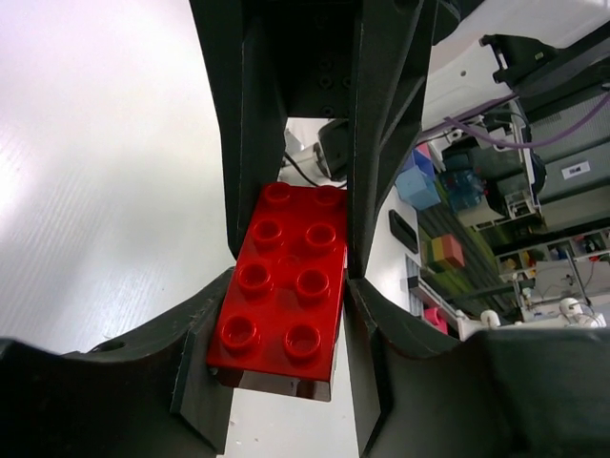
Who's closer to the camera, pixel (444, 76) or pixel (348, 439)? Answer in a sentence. Looking at pixel (444, 76) and pixel (348, 439), what sits nearer the lens is pixel (444, 76).
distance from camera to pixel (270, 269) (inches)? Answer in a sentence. The image puts pixel (270, 269) at a depth of 4.1 in.
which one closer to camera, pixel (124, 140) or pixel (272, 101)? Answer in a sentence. Of pixel (124, 140) and pixel (272, 101), the camera is closer to pixel (272, 101).
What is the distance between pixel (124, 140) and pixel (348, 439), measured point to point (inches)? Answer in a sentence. The segment joining pixel (124, 140) and pixel (348, 439) has a length of 20.2 in.
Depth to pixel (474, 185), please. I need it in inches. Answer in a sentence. Measured from the camera, pixel (474, 185) is 173.3 in away.
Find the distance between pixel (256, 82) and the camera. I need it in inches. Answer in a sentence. The distance from the camera to pixel (256, 82) comes out to 5.0 in.
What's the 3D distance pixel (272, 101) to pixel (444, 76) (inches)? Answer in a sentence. In the real scene, pixel (272, 101) and pixel (444, 76) are separated by 14.8 in, point to point.
